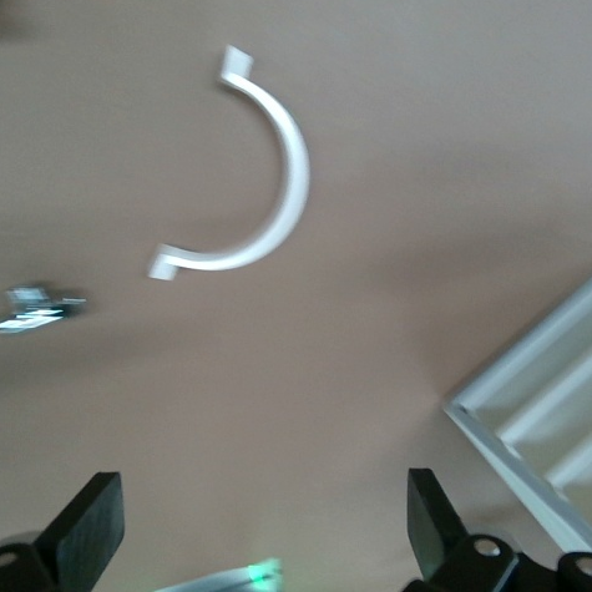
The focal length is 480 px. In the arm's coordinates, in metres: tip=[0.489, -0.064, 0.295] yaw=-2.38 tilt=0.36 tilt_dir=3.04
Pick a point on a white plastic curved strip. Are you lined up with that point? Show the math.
White plastic curved strip: at (237, 65)
Spot straight below the gripper: (207, 259)
Gap right in the image ≈ 0.036 m
Gap up in the image ≈ 0.155 m
Image right, in the arm's axes = (cos(yaw), sin(yaw)) = (cos(-2.38), sin(-2.38)) = (-0.724, -0.690)
Image up, in the arm's axes = (-sin(yaw), cos(yaw)) = (0.690, -0.724)
Move = gap right × image right + gap up × image up = 0.036 × (-0.724, -0.690) + 0.155 × (0.690, -0.724) = (0.081, -0.137) m
Target = tip + move = (0.489, -0.064) + (0.081, -0.137) = (0.570, -0.201) m
Length of the move = √(0.081² + (-0.137)²) = 0.159 m
Lined up (within 0.02 m)? 0.159 ≥ 0.02, so no
